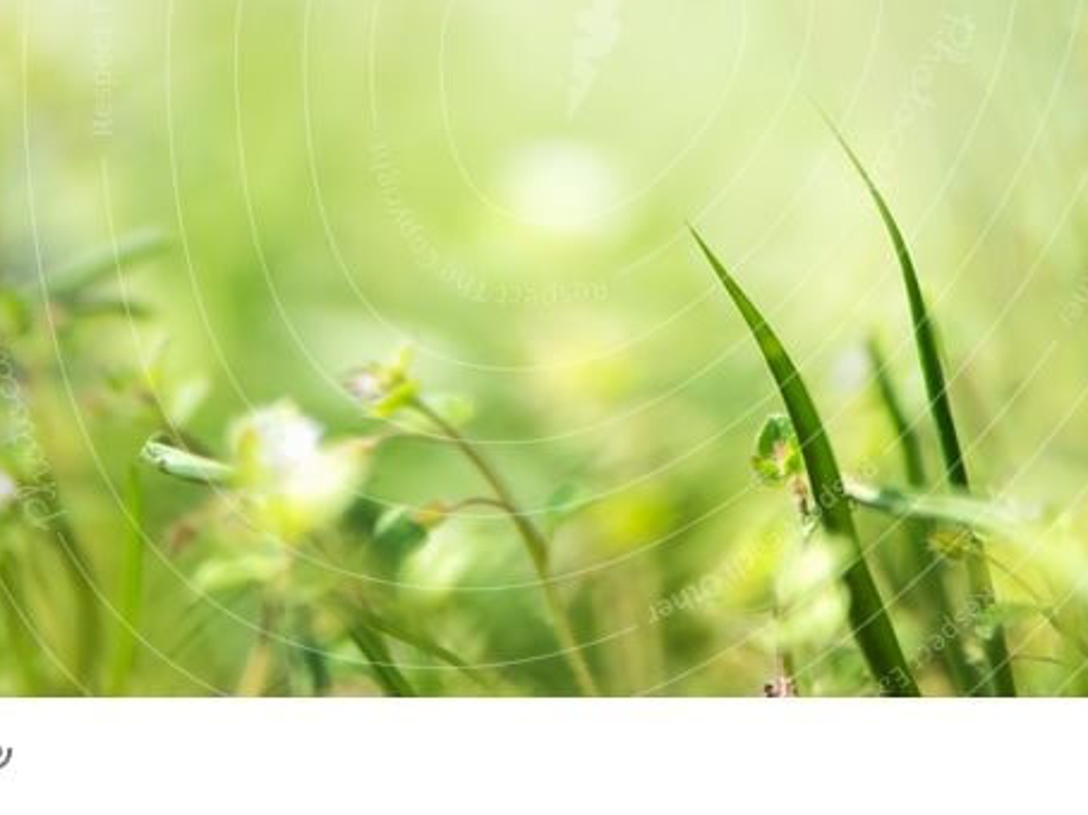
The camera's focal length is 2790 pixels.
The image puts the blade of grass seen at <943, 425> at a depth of 0.352 meters.
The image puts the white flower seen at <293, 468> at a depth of 0.362 meters.
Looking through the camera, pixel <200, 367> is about 0.386 meters away.
